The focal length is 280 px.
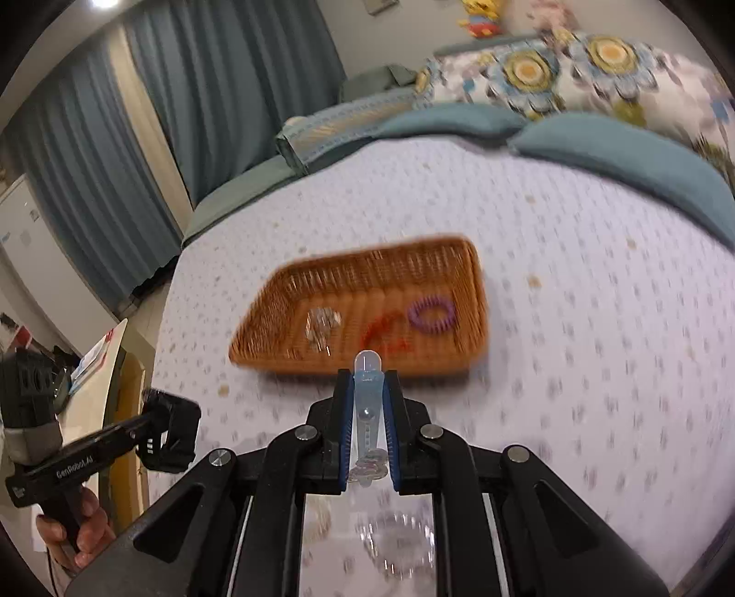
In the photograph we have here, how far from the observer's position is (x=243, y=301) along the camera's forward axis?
496 millimetres

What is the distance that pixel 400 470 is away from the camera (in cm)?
6.8

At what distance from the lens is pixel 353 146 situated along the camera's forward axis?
108.5 cm

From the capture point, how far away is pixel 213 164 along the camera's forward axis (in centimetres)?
181.1

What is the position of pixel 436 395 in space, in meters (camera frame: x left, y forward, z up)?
(-0.069, 0.263, -0.089)

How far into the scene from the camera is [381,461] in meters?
0.118

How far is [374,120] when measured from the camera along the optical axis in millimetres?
1078

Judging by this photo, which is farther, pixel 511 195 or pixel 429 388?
pixel 511 195

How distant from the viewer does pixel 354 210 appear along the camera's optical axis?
0.631 meters

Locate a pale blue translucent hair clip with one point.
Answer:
[367, 394]

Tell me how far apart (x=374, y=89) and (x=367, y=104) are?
651 millimetres

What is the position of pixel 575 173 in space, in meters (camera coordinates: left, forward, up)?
(-0.473, 0.453, 0.297)

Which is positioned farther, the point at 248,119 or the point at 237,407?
the point at 248,119

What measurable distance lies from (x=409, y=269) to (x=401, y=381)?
15.1 centimetres

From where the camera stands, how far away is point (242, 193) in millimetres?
1359

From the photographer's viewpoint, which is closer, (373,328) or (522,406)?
(522,406)

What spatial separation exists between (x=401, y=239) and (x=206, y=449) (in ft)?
1.450

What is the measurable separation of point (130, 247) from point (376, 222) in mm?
2255
